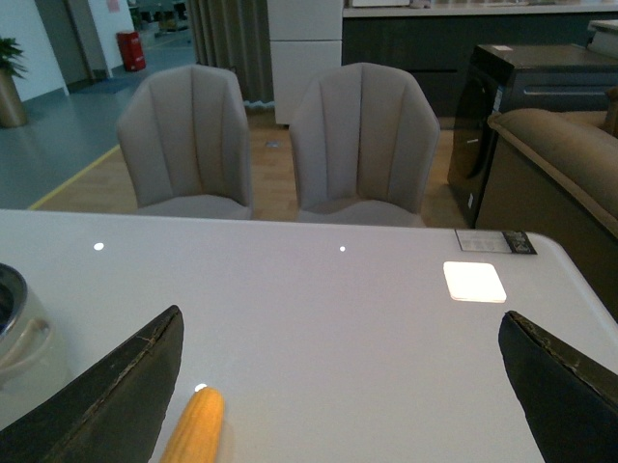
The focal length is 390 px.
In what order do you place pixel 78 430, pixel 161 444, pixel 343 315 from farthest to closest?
pixel 343 315, pixel 161 444, pixel 78 430

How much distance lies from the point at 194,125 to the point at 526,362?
1.365m

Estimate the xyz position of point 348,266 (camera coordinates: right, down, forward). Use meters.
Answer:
(0.069, 0.055, 0.686)

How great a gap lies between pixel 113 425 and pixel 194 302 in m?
0.566

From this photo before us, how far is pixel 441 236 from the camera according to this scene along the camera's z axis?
0.763 m

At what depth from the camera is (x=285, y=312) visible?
0.591m

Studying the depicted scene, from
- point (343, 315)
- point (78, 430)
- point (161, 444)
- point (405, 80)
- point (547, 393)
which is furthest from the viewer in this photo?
point (405, 80)

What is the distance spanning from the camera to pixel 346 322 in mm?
573

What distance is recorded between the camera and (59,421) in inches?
2.46

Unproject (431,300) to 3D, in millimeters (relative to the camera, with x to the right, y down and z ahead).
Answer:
(195, 103, 613)

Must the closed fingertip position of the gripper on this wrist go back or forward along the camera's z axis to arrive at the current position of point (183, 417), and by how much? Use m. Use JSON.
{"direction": "forward", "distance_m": 0.287}

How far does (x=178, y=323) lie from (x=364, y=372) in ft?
1.445

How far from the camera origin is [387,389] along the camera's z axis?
47.5 cm

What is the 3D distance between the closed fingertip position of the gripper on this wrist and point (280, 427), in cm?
38.2

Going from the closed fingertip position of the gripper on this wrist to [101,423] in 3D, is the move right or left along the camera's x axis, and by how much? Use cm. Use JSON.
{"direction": "left", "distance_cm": 4.4}

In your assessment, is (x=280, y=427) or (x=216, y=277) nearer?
(x=280, y=427)

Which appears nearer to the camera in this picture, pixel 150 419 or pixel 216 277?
pixel 150 419

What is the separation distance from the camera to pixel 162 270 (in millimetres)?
680

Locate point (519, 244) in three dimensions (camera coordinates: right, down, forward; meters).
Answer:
(0.403, 0.016, 0.735)

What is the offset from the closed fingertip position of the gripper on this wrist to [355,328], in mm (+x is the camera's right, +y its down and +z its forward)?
(60, 113, 463)

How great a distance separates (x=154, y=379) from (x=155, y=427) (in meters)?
0.012

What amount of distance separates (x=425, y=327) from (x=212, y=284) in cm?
34.8

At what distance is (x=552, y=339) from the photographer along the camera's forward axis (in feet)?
0.283

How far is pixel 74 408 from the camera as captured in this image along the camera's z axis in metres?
0.065

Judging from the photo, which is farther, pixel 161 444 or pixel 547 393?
pixel 161 444

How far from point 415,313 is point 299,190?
33.40 inches

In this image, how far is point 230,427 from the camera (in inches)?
16.77
